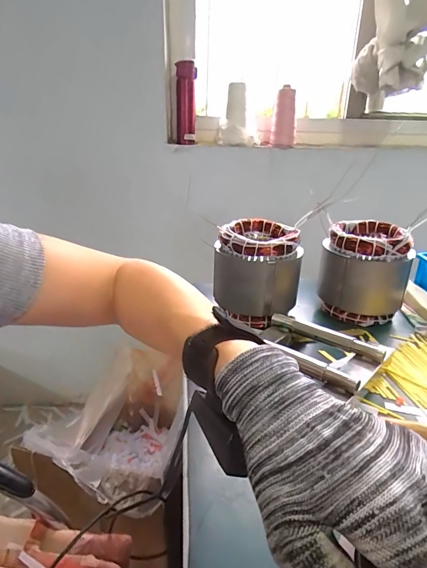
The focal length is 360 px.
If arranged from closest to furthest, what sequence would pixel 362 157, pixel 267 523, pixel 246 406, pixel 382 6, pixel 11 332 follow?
pixel 267 523, pixel 246 406, pixel 382 6, pixel 362 157, pixel 11 332

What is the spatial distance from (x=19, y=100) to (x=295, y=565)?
94.21 inches

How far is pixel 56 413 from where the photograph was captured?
4.671 feet

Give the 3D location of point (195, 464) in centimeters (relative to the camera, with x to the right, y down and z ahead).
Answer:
(-1.9, 19.9, 39.7)

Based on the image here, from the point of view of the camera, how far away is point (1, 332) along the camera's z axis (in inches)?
51.46

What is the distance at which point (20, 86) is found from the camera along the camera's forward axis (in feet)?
6.308

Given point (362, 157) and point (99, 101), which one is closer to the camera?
point (362, 157)

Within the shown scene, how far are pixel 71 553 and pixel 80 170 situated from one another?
1962 mm

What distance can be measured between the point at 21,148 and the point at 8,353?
4.306ft

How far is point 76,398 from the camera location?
1459mm

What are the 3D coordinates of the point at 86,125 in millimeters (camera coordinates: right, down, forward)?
(-678, -852, 1929)

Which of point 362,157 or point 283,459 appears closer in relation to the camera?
point 283,459

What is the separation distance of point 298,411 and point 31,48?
2272 mm

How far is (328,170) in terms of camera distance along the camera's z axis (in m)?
1.086

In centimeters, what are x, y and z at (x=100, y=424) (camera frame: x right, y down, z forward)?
(-27.9, 34.8, 89.1)

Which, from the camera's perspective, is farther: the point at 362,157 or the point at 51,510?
the point at 362,157

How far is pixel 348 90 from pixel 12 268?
1124 mm

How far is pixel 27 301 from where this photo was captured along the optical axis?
276 mm

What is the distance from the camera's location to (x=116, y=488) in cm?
69.8

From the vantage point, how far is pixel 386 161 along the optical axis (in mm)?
1121

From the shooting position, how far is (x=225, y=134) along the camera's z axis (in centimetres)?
107.4

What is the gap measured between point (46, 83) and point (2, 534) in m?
2.022

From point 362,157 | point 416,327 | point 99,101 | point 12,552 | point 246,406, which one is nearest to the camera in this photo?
point 246,406
